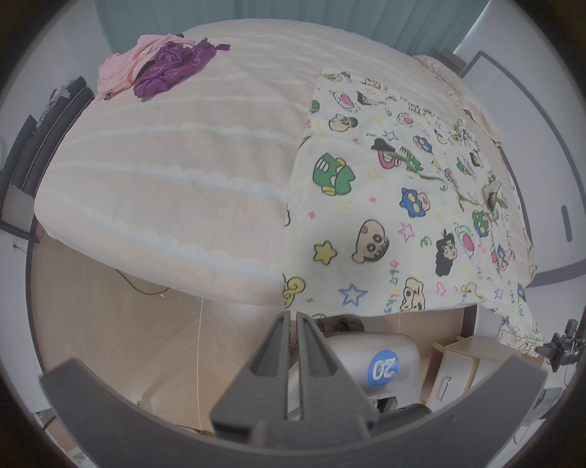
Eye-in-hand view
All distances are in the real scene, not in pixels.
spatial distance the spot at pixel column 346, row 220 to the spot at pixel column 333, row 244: 29 mm
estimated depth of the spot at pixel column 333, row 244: 150 mm
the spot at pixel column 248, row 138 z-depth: 173 mm
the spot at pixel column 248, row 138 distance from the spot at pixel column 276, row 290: 176 mm
